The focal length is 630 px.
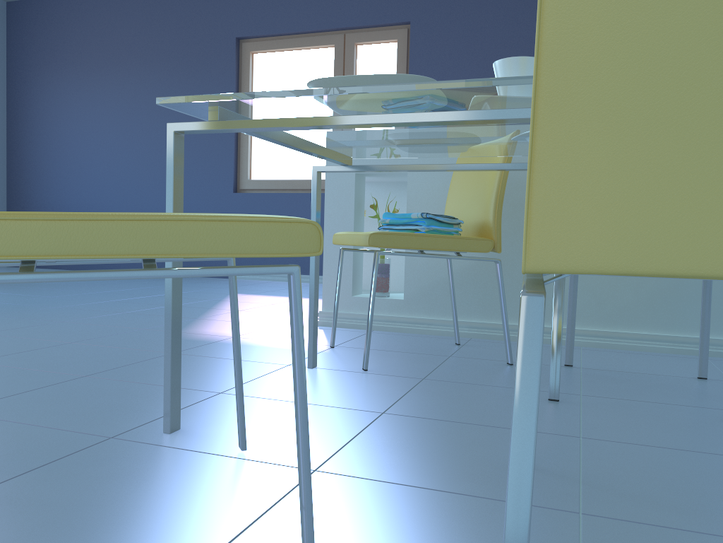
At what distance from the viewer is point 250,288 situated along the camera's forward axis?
14.3 feet

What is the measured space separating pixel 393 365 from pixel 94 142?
4.79m

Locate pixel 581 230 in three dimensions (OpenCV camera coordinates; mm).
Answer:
(202, -38, 576)

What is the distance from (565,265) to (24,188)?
6.37 meters

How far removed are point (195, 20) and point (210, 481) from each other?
508cm

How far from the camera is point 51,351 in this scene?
6.15 feet

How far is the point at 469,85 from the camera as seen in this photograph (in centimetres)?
89

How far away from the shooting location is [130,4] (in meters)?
5.44

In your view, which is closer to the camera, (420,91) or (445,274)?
(420,91)

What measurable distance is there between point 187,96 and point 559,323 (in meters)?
0.94

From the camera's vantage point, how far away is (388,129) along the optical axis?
4.10ft

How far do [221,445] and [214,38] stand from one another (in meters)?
4.77

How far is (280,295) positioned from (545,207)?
11.0ft

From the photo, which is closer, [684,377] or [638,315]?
[684,377]

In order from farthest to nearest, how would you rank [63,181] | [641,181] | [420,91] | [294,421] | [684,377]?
[63,181]
[684,377]
[294,421]
[420,91]
[641,181]

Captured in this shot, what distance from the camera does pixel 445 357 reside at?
1948 mm

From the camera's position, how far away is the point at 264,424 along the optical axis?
120 centimetres

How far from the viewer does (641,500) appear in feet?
2.91

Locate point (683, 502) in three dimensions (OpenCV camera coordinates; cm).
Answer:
(46, 33, 89)

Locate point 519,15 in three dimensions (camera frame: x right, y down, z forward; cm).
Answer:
(110, -179, 437)

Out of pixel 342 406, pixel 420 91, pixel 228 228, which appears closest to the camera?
pixel 228 228

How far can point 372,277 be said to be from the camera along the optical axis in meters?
1.71
